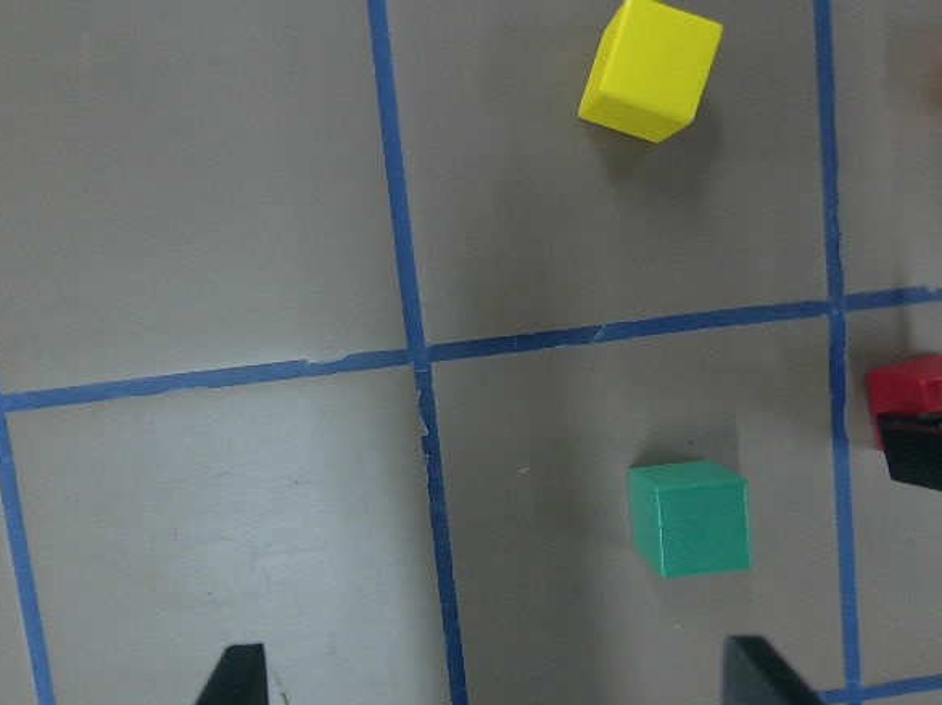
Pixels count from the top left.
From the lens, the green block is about 0.394 metres away.
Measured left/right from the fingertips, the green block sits 0.124 metres to the right.
